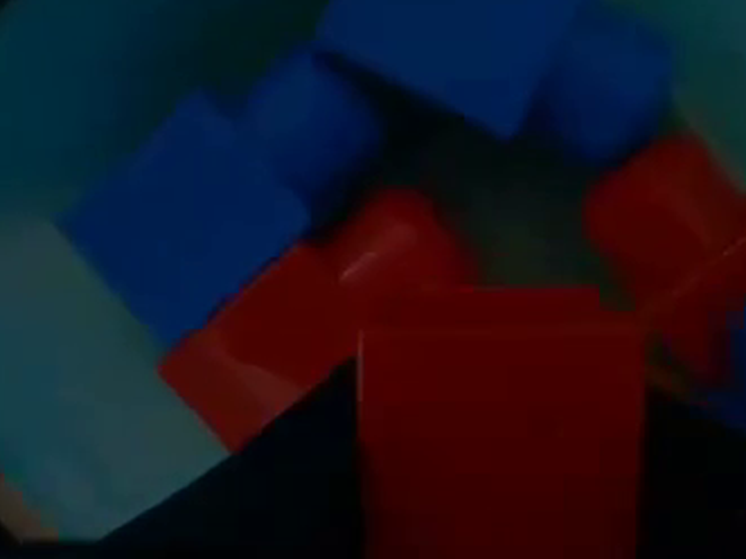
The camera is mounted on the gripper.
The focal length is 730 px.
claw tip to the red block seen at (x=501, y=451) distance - 3 cm
